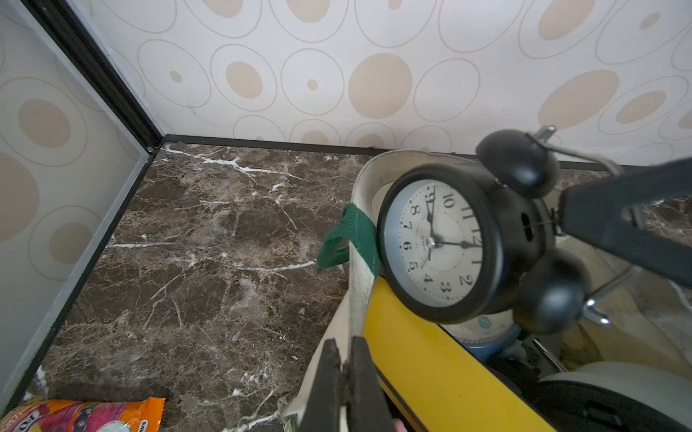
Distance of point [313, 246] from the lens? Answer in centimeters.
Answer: Roughly 36.0 centimetres.
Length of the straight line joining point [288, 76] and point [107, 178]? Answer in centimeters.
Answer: It's about 35.1 centimetres.
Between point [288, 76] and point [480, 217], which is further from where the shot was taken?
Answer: That would be point [288, 76].
